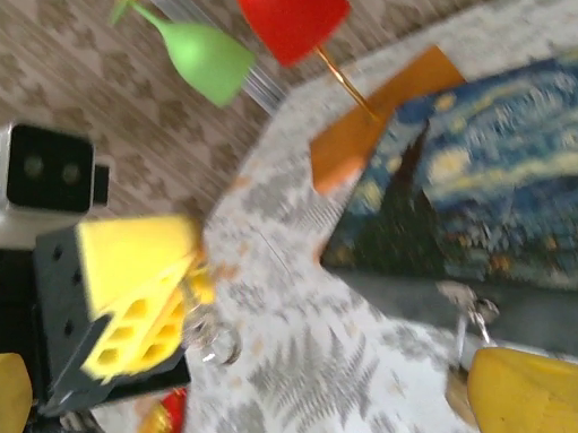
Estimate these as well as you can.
- Looking at this photo, what's the depth of the padlock at pixel [467, 311]?
[A] 10.1 inches
[B] 2.5 inches
[C] 4.0 inches
[D] 6.3 inches
- [A]
- Where does the padlock at pixel [467, 311] sit laterally compared with the fingertips?
[A] right 5.2 inches
[B] left 5.2 inches
- [A]
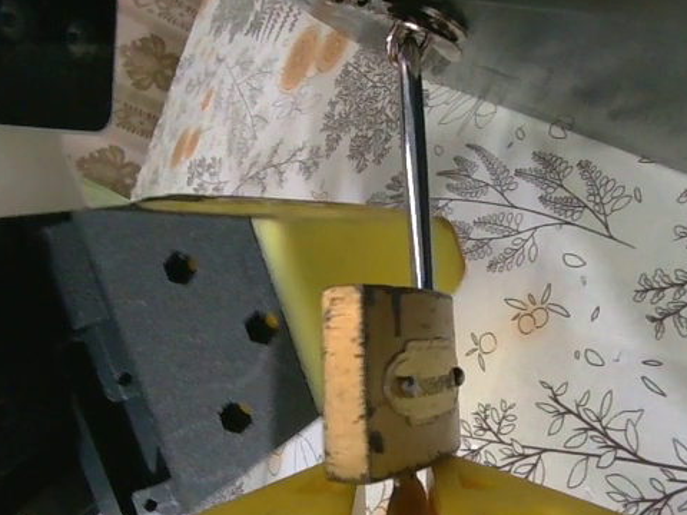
- Looking at this photo, what's the depth of the small brass padlock at pixel [390, 382]?
[A] 2.8 inches
[B] 4.7 inches
- [A]
